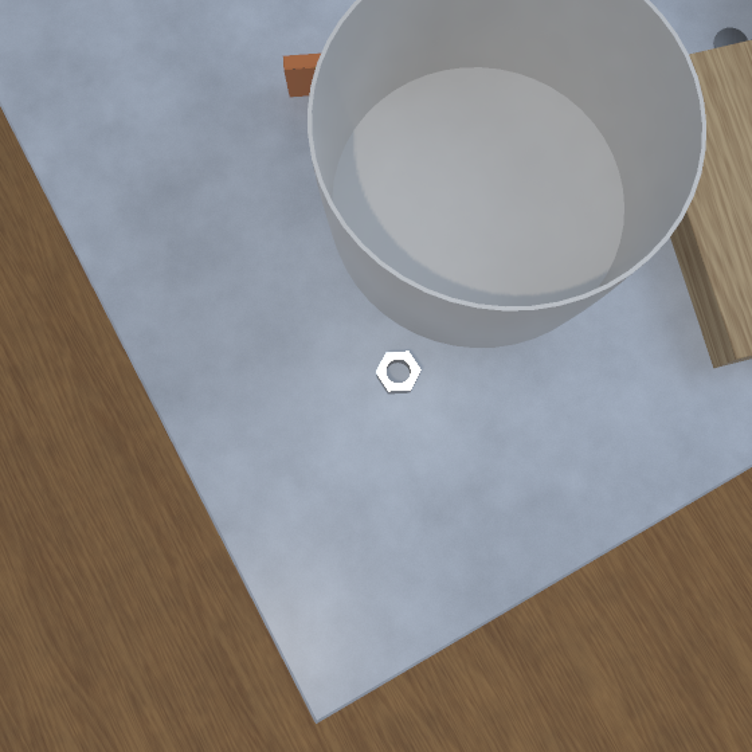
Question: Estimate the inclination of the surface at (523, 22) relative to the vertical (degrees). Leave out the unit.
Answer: 3

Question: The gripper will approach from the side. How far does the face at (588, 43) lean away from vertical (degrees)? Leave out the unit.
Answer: 3

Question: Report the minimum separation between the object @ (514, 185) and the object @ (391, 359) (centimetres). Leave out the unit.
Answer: 1.5

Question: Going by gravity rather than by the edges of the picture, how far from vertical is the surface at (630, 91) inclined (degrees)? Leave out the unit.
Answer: 3

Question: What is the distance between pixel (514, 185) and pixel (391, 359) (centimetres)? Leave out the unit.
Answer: 15.2

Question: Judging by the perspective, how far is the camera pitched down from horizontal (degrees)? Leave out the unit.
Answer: 80

